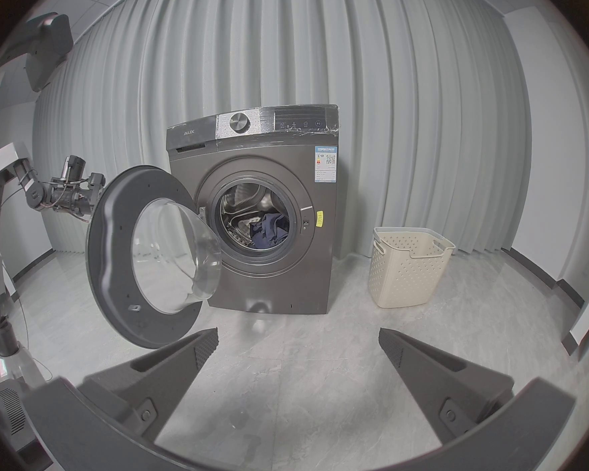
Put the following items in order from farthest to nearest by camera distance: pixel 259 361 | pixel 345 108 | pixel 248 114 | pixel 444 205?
1. pixel 444 205
2. pixel 345 108
3. pixel 259 361
4. pixel 248 114

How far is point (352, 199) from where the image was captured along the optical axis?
106.7 centimetres

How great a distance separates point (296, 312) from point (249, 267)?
30.5cm

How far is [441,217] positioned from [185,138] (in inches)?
63.81

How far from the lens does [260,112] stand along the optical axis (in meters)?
0.453

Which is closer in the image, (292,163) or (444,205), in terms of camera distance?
(292,163)

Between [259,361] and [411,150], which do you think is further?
[411,150]

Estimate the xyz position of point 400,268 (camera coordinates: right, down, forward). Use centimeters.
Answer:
(45.8, 13.8, 67.2)

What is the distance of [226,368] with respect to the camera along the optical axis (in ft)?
1.706

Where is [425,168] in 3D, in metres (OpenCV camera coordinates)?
(0.878, -0.457, 0.957)

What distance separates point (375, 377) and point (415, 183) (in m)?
1.148

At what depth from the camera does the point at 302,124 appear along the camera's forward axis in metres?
0.457

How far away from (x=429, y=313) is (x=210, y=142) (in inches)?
47.75

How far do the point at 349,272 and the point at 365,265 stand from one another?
162 millimetres

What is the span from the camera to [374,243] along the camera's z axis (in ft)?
2.672

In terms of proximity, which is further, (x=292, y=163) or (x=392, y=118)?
(x=392, y=118)

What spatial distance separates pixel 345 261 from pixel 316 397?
898 mm

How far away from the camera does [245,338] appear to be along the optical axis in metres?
0.657

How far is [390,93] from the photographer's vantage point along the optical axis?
0.778 meters

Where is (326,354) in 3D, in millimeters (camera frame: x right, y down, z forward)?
(126, 461, 584)

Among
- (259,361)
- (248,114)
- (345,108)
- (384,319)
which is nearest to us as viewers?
(248,114)

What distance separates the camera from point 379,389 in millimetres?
425

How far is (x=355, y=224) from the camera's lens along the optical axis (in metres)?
1.176
